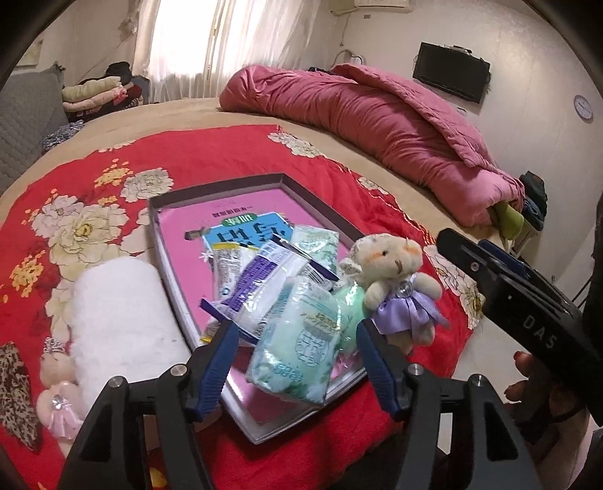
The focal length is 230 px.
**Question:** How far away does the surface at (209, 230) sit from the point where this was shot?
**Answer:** Estimated at 27.2 cm.

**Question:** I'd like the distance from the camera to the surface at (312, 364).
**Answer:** I'd say 12.8 cm.

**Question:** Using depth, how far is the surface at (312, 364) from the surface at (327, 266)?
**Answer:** They're about 11.6 cm apart.

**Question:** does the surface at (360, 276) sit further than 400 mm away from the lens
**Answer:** no

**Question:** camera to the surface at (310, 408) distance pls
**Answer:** About 13.2 cm from the camera.

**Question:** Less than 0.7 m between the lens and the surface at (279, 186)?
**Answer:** yes

